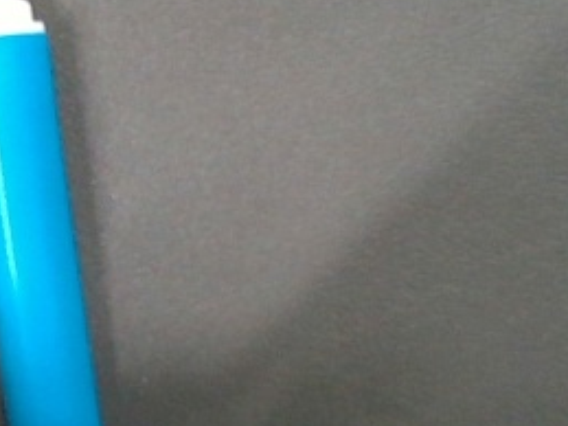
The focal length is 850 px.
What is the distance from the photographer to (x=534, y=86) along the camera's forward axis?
0.15m

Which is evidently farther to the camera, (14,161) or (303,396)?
(303,396)

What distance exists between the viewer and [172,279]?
0.14 metres

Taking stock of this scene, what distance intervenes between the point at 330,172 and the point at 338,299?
22 millimetres

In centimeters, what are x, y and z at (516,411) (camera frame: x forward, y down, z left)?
(15.4, 3.4, -4.0)

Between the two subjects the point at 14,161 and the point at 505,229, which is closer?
the point at 14,161

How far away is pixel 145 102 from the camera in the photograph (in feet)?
0.45

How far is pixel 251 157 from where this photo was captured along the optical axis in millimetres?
141

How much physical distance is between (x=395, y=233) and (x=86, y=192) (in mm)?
52

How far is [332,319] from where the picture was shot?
0.482ft

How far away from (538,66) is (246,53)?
0.05 metres

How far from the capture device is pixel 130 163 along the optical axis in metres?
0.14

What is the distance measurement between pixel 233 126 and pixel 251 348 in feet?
0.12

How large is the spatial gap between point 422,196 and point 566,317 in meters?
0.03

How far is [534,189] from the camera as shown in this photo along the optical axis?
148 mm

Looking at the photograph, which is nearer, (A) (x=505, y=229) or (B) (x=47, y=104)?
(B) (x=47, y=104)

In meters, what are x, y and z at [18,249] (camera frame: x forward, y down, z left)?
(0.122, 0.005, 0.039)

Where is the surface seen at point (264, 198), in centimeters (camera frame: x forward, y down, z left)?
(14.2, -0.2, 0.4)

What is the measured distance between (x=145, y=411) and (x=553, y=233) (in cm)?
7.5

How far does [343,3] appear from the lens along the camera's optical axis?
0.14 metres

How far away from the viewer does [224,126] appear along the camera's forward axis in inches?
5.48
